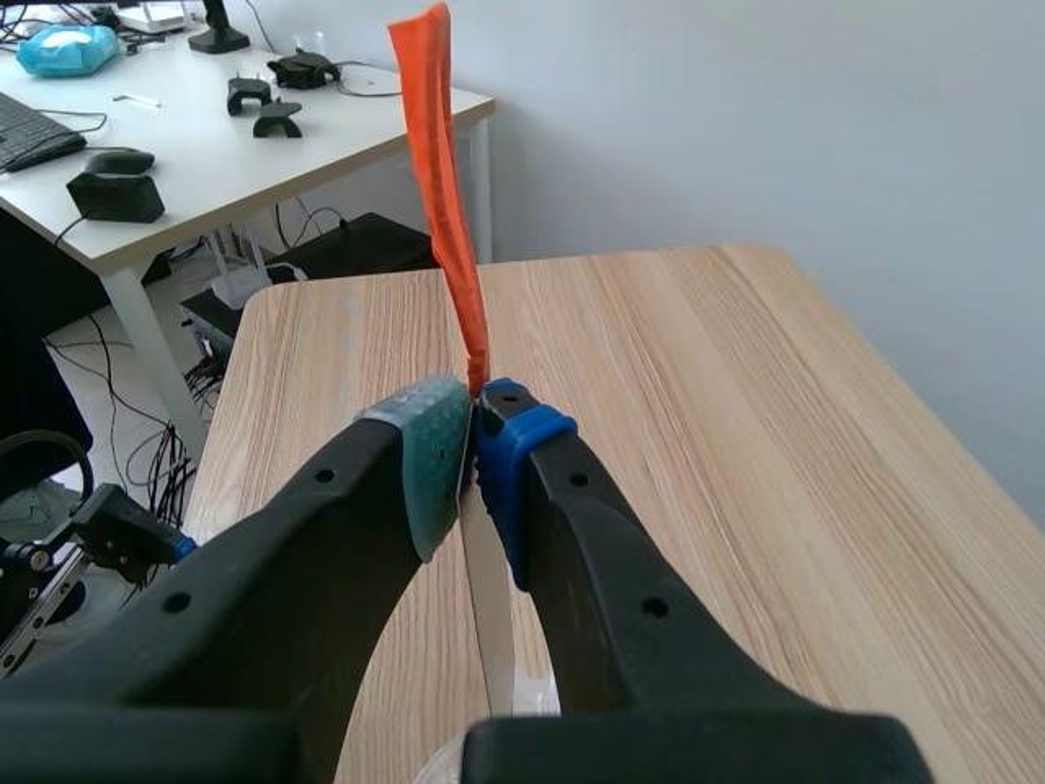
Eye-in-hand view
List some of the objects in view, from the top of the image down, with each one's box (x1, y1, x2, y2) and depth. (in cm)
black monitor stand: [188, 0, 250, 54]; 136.2 cm
blue wipes package: [16, 26, 119, 77]; 119.4 cm
black plastic part: [188, 28, 250, 54]; 135.8 cm
white desk: [0, 36, 495, 461]; 112.9 cm
black plastic part: [268, 47, 340, 90]; 114.1 cm
black plastic part: [227, 77, 273, 116]; 107.3 cm
black keyboard: [0, 93, 87, 172]; 93.6 cm
black plastic part: [253, 100, 302, 139]; 99.7 cm
black computer mouse: [83, 149, 155, 175]; 86.4 cm
black plastic part: [67, 172, 165, 224]; 77.3 cm
black plastic part: [0, 421, 420, 782]; 6.5 cm
black plastic part: [72, 483, 183, 585]; 34.9 cm
black plastic part: [462, 710, 932, 784]; 4.4 cm

